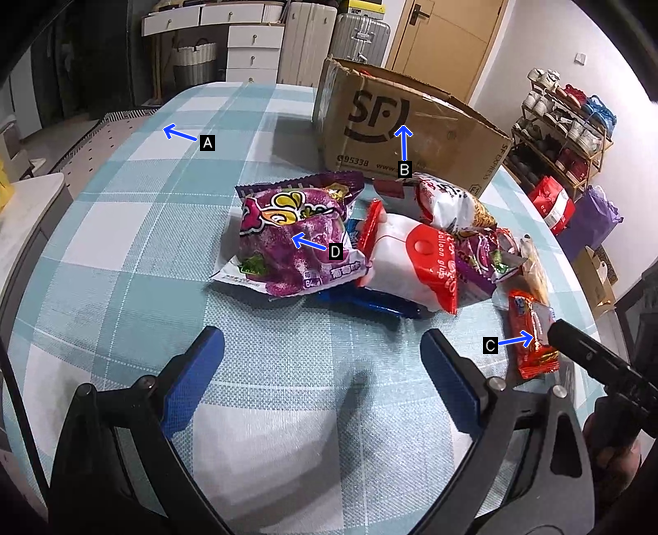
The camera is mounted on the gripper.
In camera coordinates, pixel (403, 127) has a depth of two hundred one millimetres.
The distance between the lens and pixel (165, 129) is two hundred sixty-eight millimetres.
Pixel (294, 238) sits one hundred thirty-five millimetres from the camera.
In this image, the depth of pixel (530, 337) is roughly one hundred forty-seven millimetres.
